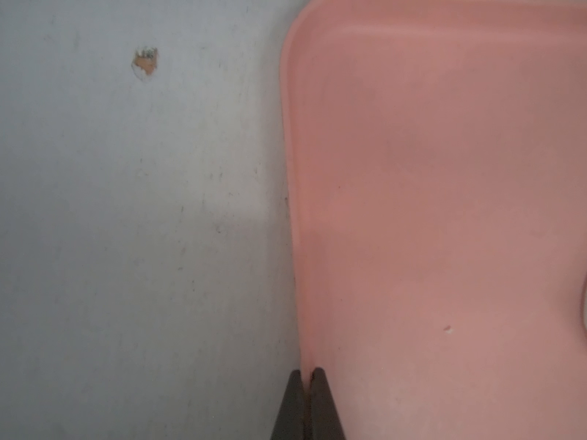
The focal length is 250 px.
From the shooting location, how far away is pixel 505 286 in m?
0.110

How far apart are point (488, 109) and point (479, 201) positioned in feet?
0.143

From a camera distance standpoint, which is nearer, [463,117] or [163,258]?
[163,258]

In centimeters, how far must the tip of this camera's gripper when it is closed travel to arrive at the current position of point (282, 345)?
0.9

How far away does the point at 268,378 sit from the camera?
98 mm

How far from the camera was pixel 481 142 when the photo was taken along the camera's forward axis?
0.396ft

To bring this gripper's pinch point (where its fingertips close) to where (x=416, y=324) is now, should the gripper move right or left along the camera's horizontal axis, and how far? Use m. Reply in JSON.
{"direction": "right", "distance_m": 0.054}

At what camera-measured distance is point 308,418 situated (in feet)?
0.250

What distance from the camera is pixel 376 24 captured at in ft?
0.399

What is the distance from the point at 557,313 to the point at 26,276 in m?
0.218

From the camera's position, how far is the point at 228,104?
0.351 ft

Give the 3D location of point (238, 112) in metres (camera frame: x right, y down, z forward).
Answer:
(-0.024, -0.043, 0.107)

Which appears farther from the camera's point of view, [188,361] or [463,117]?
[463,117]

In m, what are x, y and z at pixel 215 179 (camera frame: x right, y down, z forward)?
(-0.033, -0.016, 0.103)

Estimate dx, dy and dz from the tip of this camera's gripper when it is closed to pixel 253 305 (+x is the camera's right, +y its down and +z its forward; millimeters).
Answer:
(-14, -21, 6)

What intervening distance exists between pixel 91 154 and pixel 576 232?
21.5 centimetres

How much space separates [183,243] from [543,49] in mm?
191

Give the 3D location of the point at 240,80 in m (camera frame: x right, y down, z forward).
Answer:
(-0.023, -0.057, 0.109)

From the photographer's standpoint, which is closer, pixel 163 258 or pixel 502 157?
pixel 163 258

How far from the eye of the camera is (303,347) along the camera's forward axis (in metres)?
0.100

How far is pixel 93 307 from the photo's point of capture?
9.2 cm

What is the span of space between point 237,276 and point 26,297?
7.9 centimetres

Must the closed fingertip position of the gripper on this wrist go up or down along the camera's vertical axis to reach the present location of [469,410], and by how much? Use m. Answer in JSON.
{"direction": "down", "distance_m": 0.020}

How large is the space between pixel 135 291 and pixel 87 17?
0.110m

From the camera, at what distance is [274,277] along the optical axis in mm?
102
